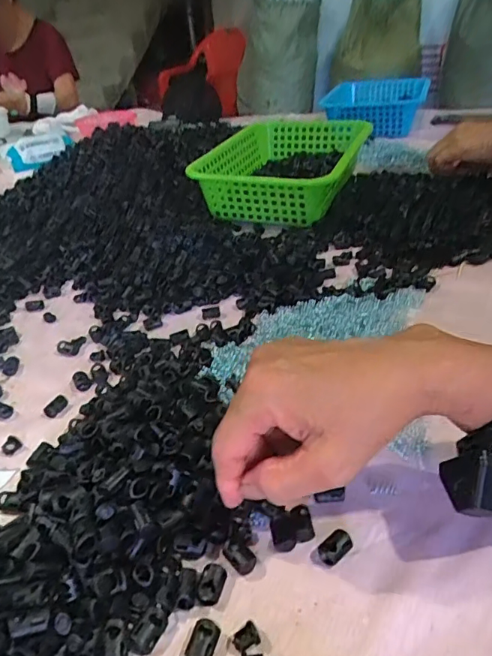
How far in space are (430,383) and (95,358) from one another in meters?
0.328

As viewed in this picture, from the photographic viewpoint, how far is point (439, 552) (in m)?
0.290

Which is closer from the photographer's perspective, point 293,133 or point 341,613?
point 341,613

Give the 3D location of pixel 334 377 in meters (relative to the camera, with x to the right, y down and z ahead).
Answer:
(0.046, 0.025, 0.258)

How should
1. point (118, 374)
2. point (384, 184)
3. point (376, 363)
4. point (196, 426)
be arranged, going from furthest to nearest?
point (384, 184) → point (118, 374) → point (196, 426) → point (376, 363)

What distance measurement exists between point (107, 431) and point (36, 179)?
0.571m

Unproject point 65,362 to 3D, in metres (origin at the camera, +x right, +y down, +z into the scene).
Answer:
(-0.172, 0.033, 0.476)

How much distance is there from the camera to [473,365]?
257mm

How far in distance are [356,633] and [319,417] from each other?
0.113 metres

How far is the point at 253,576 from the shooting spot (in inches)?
11.36

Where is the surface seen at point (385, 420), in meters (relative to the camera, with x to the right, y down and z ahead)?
(0.071, 0.047, 0.252)

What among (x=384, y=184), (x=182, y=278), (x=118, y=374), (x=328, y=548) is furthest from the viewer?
(x=384, y=184)

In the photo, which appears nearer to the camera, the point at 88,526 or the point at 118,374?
the point at 88,526

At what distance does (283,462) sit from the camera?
0.858 feet

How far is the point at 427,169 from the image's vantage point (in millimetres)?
720

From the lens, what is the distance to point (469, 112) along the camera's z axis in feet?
3.613

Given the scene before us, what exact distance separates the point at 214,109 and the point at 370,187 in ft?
2.212

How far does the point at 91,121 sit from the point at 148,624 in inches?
53.98

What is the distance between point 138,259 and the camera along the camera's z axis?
0.588 metres

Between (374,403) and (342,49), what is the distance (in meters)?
1.950

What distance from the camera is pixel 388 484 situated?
13.05 inches

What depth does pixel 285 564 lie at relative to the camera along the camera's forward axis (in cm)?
29.4

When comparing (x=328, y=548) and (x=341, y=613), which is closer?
(x=341, y=613)
